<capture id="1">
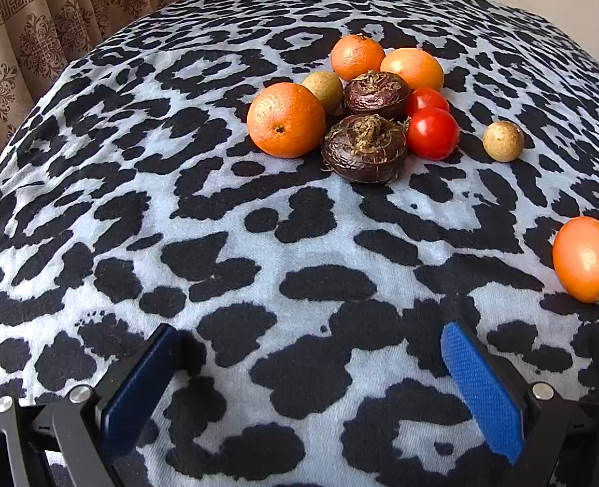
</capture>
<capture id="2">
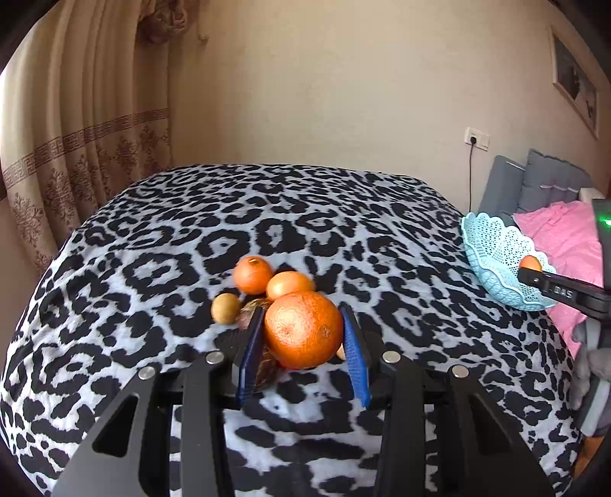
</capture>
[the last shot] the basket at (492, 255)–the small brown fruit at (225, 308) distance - 17.1 inches
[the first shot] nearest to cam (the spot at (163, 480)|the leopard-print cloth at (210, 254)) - the spot at (163, 480)
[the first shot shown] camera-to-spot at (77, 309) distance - 4.6 inches
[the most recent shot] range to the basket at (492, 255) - 12.7 inches
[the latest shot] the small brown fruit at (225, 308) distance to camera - 7.6 inches
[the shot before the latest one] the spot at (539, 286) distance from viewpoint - 4.4 inches
